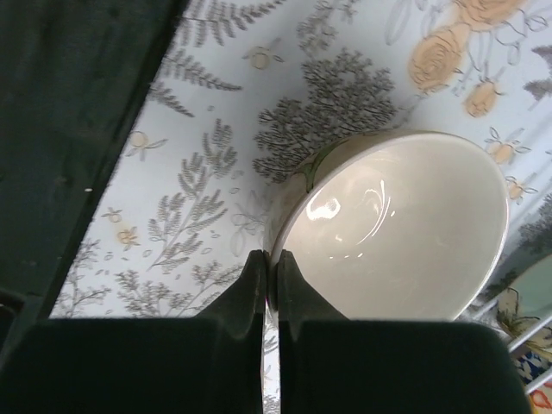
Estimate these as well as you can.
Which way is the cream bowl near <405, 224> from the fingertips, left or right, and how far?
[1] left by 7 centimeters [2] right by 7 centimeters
[2]
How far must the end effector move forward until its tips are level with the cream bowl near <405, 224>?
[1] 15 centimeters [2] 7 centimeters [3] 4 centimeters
[3]
